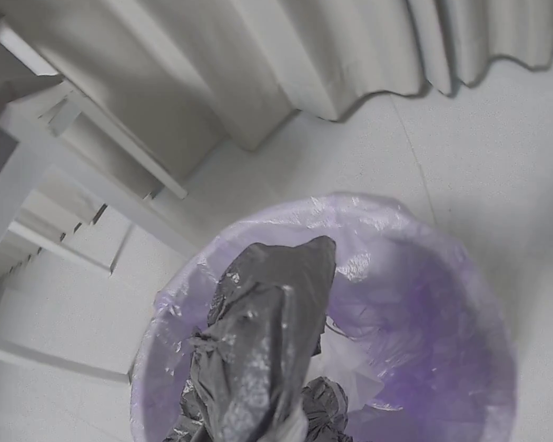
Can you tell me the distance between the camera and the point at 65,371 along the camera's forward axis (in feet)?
1.121

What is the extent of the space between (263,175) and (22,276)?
67.75 inches

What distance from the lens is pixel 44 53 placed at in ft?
1.337

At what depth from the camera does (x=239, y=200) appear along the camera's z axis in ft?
1.969

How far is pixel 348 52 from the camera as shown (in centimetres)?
50.4

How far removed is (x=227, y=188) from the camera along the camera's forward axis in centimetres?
64.8

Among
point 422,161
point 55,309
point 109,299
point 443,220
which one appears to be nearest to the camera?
point 443,220

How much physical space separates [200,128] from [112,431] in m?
0.768

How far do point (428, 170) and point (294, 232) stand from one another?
349 millimetres

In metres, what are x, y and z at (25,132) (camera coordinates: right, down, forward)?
(-0.223, -0.094, 0.186)

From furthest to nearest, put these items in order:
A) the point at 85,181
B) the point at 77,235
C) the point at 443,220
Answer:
1. the point at 77,235
2. the point at 443,220
3. the point at 85,181

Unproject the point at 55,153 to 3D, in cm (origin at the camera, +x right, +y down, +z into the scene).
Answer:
(-20.8, -7.6, 21.3)

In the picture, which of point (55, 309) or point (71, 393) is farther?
point (55, 309)

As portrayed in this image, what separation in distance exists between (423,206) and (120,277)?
2.367 feet

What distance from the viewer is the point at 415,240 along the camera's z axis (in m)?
0.142

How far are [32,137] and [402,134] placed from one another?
551 millimetres

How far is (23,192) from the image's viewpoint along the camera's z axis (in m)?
0.209

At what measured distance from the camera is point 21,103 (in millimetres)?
181

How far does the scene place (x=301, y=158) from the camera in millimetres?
586

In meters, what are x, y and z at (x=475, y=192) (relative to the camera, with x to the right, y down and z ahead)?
(0.298, -0.053, 0.375)

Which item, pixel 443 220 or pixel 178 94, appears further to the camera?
pixel 178 94

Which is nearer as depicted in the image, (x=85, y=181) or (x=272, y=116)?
(x=85, y=181)

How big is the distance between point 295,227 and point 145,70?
60.2 centimetres
